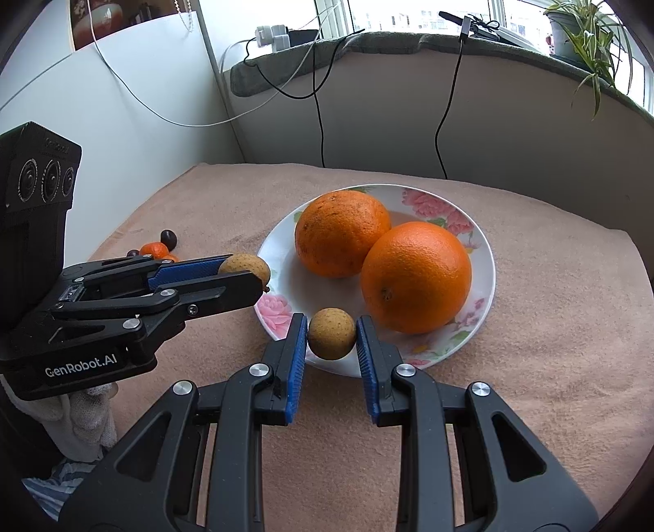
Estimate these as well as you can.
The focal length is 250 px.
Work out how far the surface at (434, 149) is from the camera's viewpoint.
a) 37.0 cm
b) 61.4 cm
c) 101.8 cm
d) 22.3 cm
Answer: a
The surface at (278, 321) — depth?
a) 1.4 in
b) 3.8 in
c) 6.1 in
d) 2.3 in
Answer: c
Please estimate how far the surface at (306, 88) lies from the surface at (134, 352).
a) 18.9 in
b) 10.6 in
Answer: a
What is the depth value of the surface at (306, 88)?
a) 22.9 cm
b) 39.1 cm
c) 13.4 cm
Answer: b
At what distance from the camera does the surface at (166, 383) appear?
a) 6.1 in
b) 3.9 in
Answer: a
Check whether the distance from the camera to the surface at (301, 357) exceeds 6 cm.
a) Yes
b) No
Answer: a
